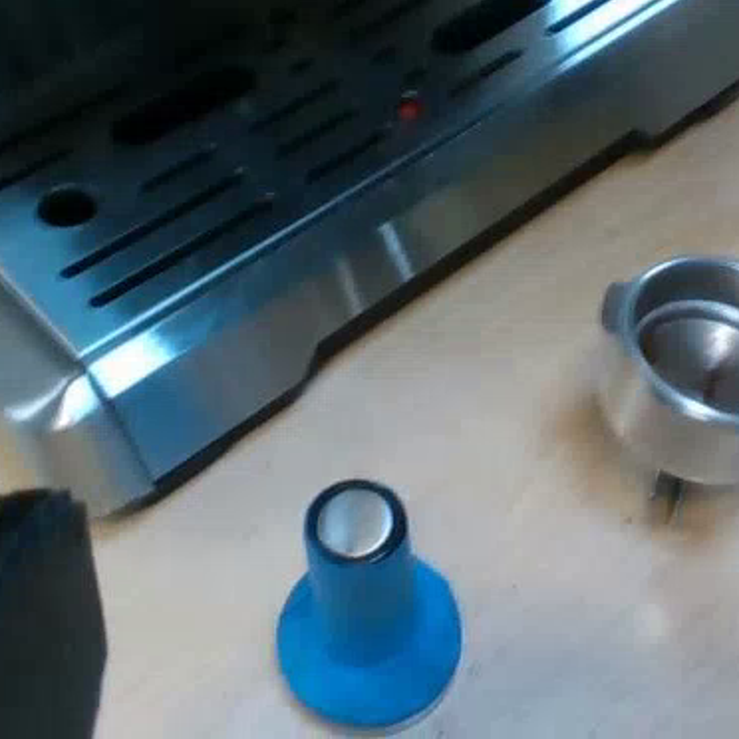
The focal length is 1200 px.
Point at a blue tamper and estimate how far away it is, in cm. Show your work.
Pixel: (370, 624)
Endpoints: (295, 587), (459, 630)
Span in pixels = sqrt((459 - 295)**2 + (630 - 587)**2) = 170 px
True span ~ 4.6 cm
Depth = focal length * true span / span in pixels = 1200 * 4.6 / 170 = 32.5 cm
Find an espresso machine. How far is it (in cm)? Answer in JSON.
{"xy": [261, 52], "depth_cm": 42.5}
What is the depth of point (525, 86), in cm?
41.1
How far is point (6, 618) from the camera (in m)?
0.10
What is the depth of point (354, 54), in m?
0.42
